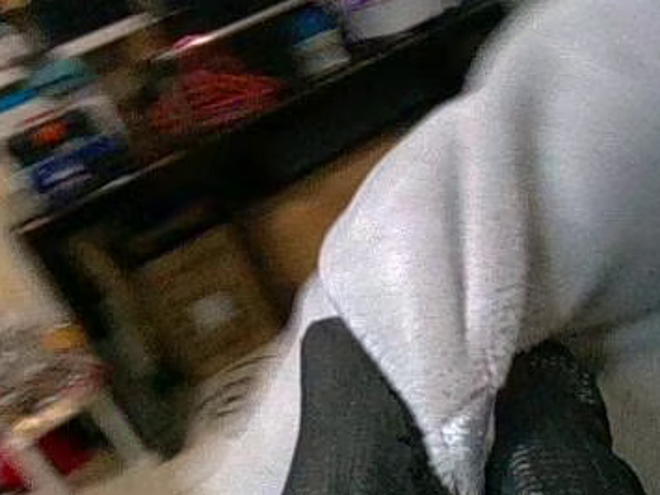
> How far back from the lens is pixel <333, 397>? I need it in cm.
The depth is 7.0 centimeters.
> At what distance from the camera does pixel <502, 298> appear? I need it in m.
0.073 meters, roughly.
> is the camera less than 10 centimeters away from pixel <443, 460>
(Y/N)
Y
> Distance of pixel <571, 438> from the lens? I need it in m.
Close to 0.063 meters.
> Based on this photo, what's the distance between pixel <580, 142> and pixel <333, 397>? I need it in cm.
Around 4.5 centimeters, point to point.
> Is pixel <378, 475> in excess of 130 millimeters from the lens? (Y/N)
N
